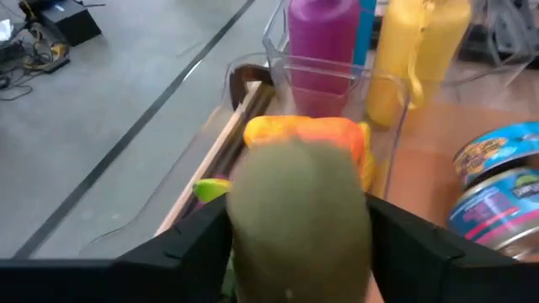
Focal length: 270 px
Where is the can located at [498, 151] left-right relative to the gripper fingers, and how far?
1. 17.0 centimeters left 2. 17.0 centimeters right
2
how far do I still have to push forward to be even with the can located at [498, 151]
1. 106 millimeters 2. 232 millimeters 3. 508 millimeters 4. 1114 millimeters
1
